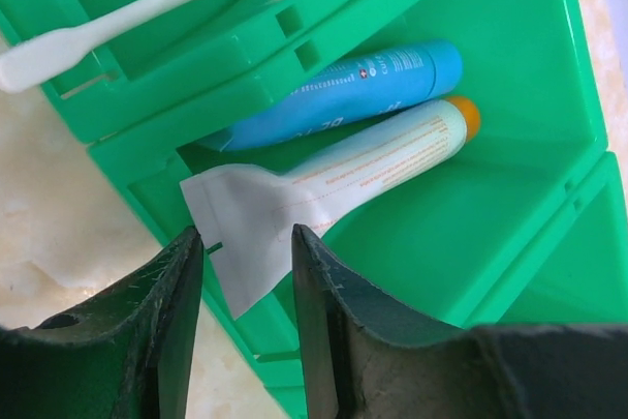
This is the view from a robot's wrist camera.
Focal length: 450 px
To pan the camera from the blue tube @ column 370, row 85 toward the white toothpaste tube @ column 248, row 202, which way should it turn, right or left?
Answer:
left
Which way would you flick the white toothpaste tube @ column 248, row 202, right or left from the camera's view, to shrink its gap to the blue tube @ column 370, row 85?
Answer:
right
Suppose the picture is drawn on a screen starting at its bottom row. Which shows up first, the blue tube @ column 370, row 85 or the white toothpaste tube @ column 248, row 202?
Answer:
the white toothpaste tube
